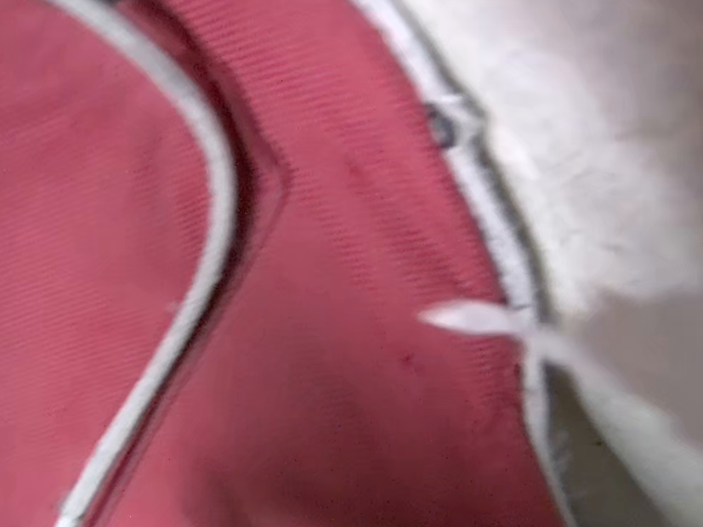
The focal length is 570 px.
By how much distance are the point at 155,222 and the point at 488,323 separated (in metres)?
0.07

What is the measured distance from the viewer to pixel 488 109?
4.43 inches

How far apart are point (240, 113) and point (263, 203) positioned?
0.051 ft

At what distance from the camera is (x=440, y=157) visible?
107mm

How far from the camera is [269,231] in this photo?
0.376 ft

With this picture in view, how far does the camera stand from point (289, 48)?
10.3 centimetres

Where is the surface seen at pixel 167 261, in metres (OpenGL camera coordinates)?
(-0.037, 0.000, -0.112)

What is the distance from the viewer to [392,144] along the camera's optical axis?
4.20 inches

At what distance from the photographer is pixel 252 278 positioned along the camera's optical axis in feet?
0.38

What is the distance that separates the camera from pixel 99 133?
106mm

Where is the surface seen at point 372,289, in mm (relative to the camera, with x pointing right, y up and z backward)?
(4, -5, -115)

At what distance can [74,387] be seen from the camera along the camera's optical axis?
0.12m

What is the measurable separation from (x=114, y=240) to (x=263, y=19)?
47 millimetres

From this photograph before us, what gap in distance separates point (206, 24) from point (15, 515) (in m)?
0.11

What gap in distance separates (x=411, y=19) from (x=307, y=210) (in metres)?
0.04

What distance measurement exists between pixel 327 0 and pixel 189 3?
2.4 cm

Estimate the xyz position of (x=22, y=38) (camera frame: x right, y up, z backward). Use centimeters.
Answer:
(-5.9, 3.7, -10.4)

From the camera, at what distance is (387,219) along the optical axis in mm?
111
